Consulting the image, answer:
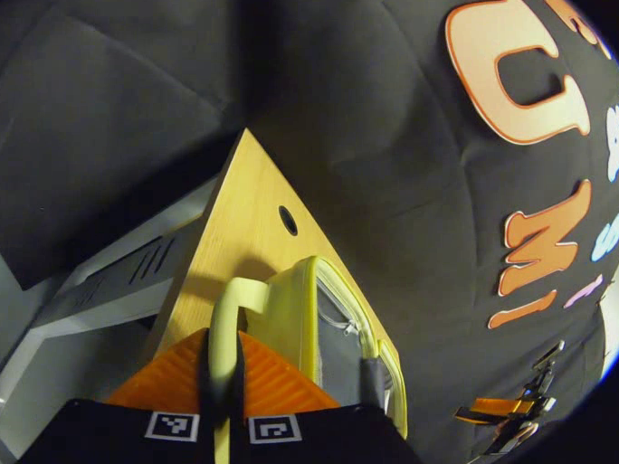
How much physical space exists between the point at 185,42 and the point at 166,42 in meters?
0.03

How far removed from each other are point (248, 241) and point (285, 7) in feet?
1.26

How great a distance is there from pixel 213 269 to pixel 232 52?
37.8cm

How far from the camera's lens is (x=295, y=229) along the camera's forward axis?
0.50 m

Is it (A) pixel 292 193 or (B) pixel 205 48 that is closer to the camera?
(B) pixel 205 48

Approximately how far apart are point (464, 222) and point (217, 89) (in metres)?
0.58

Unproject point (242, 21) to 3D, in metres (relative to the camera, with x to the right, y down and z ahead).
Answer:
(-0.069, -0.353, 0.315)

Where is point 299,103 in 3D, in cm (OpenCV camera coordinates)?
(-0.4, -24.2, 44.4)

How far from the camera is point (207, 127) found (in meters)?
0.46

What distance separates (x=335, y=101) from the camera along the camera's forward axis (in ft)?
1.43

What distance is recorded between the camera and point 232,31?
0.33 m

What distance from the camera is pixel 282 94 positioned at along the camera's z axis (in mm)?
433

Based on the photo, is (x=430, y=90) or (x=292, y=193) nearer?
(x=430, y=90)

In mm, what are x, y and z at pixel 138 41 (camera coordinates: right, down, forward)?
(-215, -311, 270)

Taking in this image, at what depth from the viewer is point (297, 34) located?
0.34 metres

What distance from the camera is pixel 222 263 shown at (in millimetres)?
257

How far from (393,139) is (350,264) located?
340mm

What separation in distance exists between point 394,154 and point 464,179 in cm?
16.6

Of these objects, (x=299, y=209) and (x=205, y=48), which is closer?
(x=205, y=48)

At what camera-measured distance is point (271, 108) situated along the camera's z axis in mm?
455

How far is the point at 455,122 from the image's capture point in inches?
17.23
